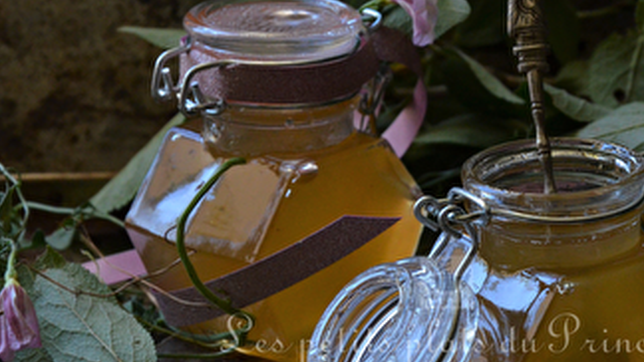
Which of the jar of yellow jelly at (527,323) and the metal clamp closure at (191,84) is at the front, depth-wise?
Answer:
The jar of yellow jelly.
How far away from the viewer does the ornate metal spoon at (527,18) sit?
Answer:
About 40.6 centimeters.
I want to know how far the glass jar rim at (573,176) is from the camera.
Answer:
About 42.3 centimeters.
